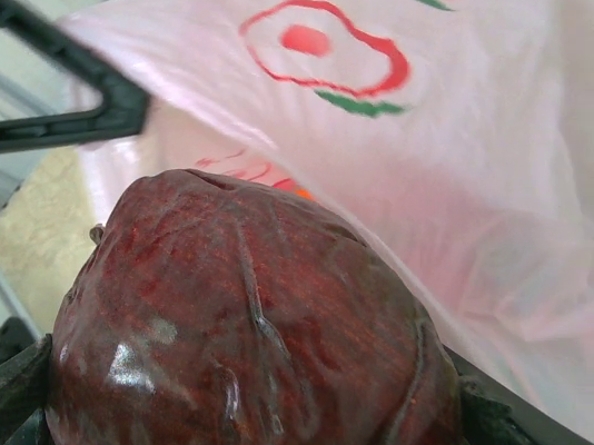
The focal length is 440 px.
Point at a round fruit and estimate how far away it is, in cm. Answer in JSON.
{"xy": [249, 337], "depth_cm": 6.7}
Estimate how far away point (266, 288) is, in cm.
7.2
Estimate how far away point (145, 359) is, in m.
0.07
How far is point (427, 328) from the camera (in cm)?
7.8
